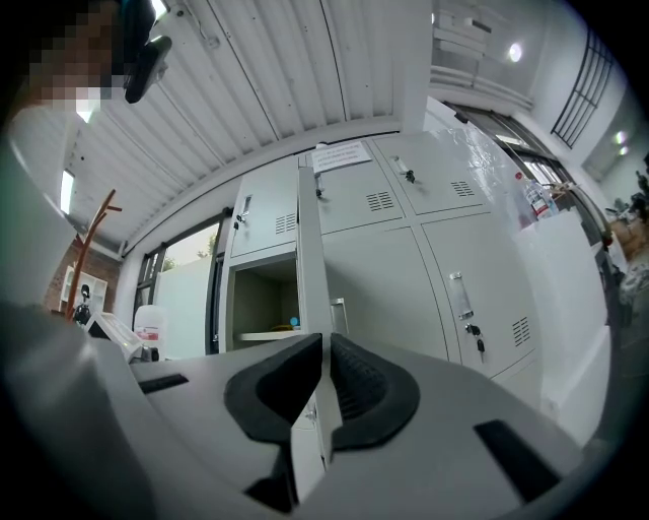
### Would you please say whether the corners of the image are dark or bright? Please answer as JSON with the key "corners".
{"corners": "dark"}

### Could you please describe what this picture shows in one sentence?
A wide-angle view from a gripper with black fingertips shows a bank of pale grey metal lockers, one of them open, in a white room with a corrugated ceiling.

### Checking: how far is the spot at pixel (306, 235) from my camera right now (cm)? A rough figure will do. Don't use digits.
Fourteen centimetres.

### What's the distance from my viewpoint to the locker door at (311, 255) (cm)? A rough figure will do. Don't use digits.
Thirteen centimetres.

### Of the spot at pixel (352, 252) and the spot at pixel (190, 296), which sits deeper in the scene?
The spot at pixel (190, 296).

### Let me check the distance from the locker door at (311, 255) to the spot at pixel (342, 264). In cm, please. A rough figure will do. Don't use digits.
Twenty-four centimetres.

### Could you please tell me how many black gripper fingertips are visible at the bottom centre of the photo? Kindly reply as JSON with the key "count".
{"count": 2}

